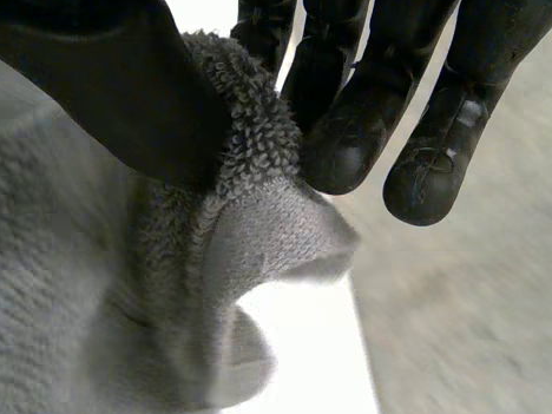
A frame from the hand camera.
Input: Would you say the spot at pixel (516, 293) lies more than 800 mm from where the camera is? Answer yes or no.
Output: no
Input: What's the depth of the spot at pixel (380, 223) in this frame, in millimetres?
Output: 635 mm
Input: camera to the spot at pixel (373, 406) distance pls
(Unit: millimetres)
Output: 558 mm
